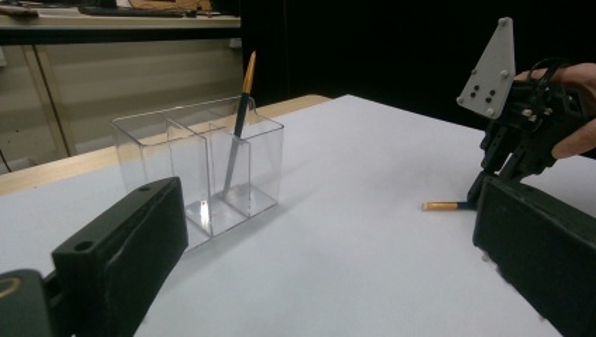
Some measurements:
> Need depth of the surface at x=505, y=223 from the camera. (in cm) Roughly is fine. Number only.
7
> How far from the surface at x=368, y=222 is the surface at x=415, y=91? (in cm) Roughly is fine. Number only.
112
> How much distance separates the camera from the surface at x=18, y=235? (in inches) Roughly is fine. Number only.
10
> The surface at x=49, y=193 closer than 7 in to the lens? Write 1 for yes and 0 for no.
0
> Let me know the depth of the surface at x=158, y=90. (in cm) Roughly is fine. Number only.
155
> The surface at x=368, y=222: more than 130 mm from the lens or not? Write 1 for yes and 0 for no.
1
